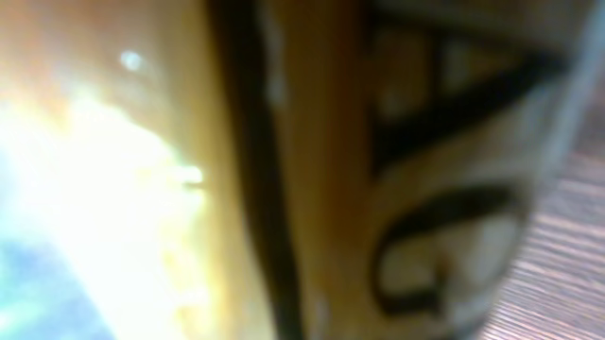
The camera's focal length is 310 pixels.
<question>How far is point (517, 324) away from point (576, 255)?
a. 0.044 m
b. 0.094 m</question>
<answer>a</answer>
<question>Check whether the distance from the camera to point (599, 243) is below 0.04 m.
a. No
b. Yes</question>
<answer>a</answer>
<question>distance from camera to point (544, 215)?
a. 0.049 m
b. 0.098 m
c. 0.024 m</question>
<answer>b</answer>
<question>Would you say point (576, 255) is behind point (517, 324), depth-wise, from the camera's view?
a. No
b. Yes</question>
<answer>a</answer>
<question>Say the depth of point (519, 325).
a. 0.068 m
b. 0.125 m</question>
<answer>b</answer>
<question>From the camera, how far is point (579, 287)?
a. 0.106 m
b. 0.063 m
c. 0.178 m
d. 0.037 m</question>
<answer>a</answer>
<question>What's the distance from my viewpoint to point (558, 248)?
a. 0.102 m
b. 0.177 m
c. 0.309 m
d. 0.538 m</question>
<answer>a</answer>
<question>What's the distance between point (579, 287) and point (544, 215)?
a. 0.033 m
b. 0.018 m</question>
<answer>a</answer>
